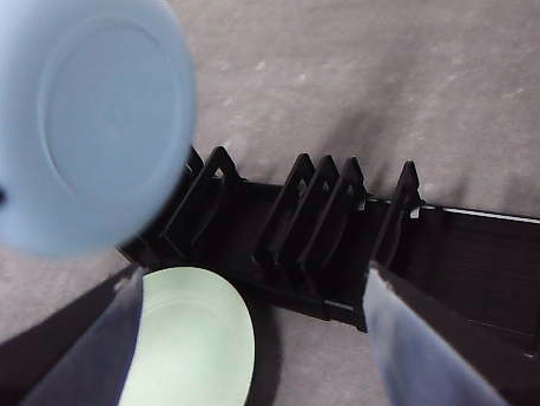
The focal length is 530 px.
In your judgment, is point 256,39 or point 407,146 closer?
point 407,146

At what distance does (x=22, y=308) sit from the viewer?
23.82 inches

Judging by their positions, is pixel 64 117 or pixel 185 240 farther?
pixel 185 240

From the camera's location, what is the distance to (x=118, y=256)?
1.943ft

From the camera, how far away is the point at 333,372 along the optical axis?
1.353 feet

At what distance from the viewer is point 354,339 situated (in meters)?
0.42

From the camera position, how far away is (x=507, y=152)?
0.47m

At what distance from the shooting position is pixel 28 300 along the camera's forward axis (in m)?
0.61

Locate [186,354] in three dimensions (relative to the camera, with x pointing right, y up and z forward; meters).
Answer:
(-0.072, -0.132, 0.469)

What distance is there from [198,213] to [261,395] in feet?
0.60

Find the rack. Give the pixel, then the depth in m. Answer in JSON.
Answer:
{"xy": [366, 235], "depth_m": 0.452}

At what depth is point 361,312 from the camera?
1.331ft

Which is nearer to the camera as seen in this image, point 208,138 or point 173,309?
point 173,309

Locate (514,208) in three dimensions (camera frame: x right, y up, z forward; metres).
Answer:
(0.196, -0.004, 0.434)

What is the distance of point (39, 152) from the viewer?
0.843 feet

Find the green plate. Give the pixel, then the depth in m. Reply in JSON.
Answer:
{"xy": [183, 365], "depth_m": 0.465}

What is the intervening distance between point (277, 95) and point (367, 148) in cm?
16.7

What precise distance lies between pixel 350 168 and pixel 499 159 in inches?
5.43

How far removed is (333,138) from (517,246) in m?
0.22
